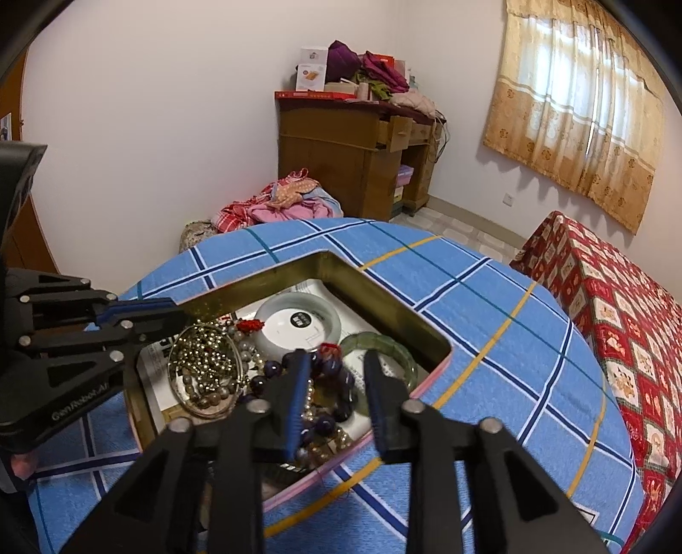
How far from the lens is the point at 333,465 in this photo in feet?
0.338

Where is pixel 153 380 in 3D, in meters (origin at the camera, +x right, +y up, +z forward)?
(-0.138, -0.069, 0.159)

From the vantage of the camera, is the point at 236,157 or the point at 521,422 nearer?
the point at 521,422

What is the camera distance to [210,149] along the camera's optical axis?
95.8cm

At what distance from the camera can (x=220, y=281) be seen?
0.247 meters

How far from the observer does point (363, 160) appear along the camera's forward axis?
1.045m

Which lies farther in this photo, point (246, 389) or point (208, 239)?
point (208, 239)

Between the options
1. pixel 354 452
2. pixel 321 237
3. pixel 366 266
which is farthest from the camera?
pixel 321 237

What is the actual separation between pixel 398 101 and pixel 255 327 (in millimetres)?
1499

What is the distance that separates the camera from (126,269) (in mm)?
878

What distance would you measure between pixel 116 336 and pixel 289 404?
0.306ft

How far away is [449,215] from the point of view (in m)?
2.023

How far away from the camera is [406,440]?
65 millimetres

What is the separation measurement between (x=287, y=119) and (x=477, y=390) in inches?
55.38

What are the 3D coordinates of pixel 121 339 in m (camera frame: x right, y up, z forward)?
(-0.103, -0.024, 0.095)

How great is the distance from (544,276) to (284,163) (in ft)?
4.495

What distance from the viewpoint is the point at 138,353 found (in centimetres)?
16.3

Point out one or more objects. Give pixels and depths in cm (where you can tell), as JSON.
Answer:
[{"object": "open gold tin", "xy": [384, 307], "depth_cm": 21.0}, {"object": "thin silver bangle", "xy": [205, 411]}, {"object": "purple bead bracelet", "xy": [341, 377]}]
